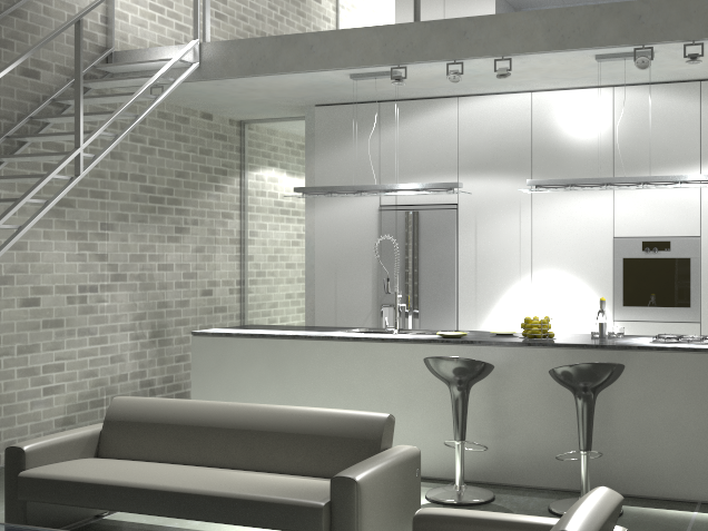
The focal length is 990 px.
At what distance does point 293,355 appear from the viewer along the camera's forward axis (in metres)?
7.30

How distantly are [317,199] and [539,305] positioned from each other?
2.34 m

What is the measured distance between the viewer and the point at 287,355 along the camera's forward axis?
732 centimetres

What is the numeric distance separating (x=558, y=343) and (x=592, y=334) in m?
0.66

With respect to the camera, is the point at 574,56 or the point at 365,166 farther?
the point at 365,166

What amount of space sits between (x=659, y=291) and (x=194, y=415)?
166 inches

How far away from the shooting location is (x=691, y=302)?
792cm

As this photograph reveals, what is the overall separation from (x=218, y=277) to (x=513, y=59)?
4.17 metres

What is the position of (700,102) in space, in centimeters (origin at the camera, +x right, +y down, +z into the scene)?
(283, -133, 795)

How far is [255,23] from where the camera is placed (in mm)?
10713

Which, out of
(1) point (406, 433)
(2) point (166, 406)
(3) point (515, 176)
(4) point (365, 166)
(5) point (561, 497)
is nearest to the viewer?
(2) point (166, 406)

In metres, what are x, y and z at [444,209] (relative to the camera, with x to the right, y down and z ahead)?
(0.81, -0.50, 8.77)

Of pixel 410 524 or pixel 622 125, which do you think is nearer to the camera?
pixel 410 524

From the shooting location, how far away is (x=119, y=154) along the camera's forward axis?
8.63 m

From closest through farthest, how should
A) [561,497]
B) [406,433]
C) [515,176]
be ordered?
1. [561,497]
2. [406,433]
3. [515,176]

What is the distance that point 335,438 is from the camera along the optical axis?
5.26 m

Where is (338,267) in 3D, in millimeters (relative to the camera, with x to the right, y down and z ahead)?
(-138, 21, 9249)

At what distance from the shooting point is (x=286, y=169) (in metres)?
10.2

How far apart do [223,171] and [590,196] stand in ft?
12.6

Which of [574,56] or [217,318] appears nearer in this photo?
[574,56]

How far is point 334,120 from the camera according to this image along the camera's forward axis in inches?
365

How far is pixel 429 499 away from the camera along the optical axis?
6.24 meters

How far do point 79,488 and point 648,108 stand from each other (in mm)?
5414
